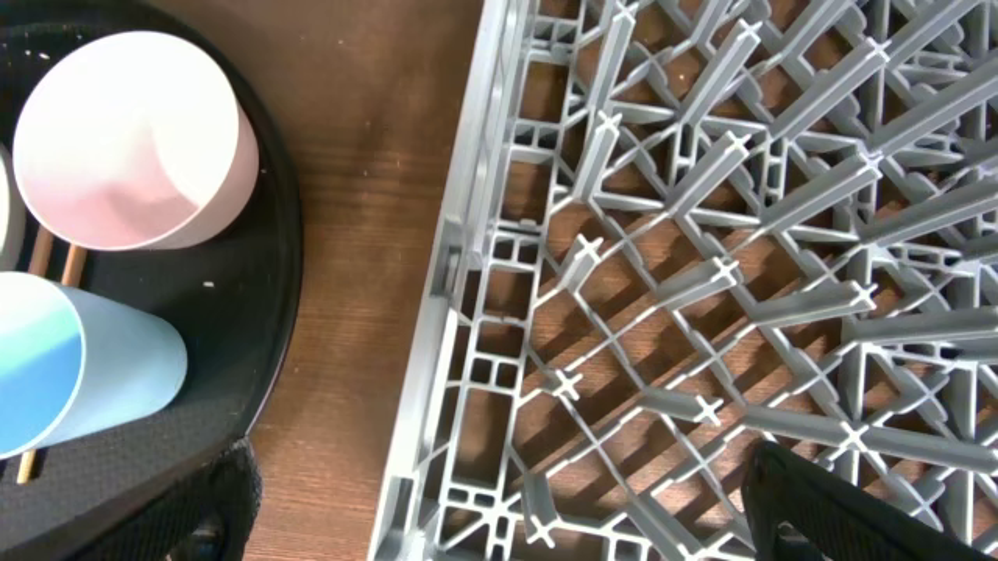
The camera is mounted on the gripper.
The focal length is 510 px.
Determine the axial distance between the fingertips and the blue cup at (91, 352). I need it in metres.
0.10 m
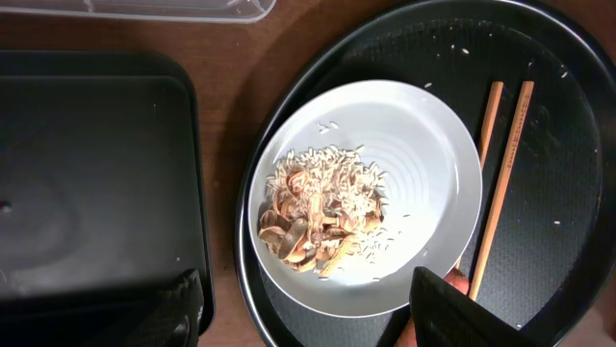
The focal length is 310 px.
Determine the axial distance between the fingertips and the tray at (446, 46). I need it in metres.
0.19 m
